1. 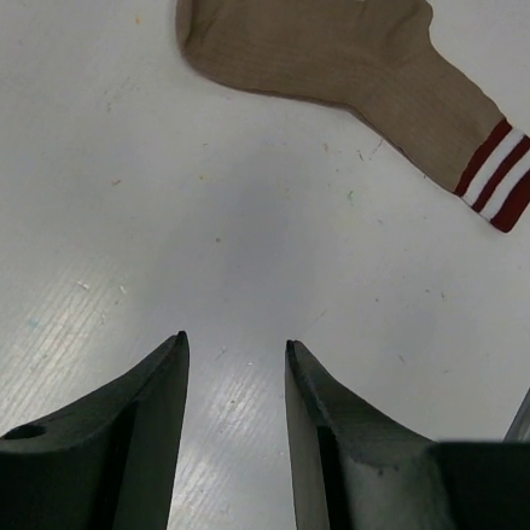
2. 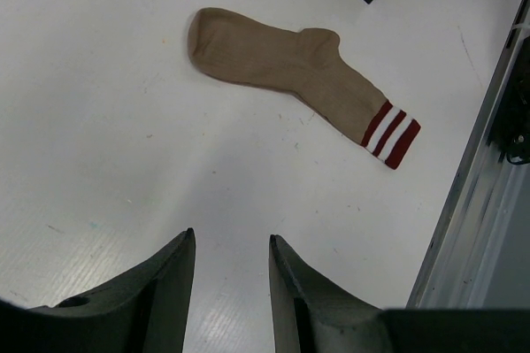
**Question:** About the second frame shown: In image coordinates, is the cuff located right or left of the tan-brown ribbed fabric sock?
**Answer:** right

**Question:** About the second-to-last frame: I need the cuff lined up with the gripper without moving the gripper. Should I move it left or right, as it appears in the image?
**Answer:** left

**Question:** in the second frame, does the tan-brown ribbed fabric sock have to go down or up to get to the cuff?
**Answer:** down

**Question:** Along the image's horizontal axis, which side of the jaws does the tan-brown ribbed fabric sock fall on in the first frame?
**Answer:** right

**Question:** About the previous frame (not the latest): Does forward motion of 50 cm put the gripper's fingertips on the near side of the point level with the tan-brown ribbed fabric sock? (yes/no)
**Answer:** no

